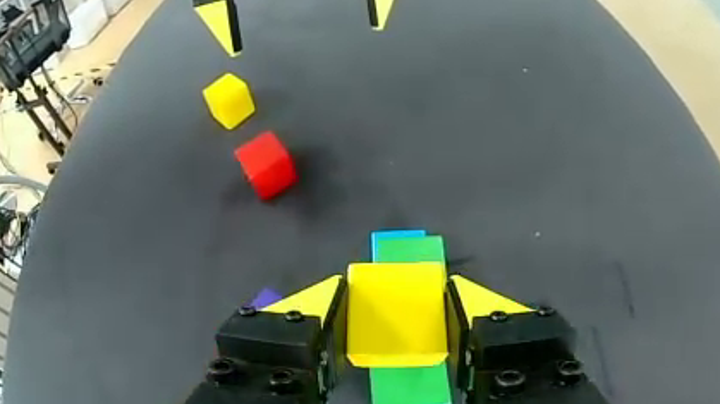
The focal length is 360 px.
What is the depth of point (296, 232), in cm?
22.5
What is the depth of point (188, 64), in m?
0.342
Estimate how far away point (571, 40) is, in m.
0.381
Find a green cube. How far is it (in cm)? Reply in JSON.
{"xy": [401, 389], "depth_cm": 11.8}
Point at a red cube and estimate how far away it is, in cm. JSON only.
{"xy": [267, 162], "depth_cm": 22.4}
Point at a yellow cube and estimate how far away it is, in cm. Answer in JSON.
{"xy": [229, 97], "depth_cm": 26.8}
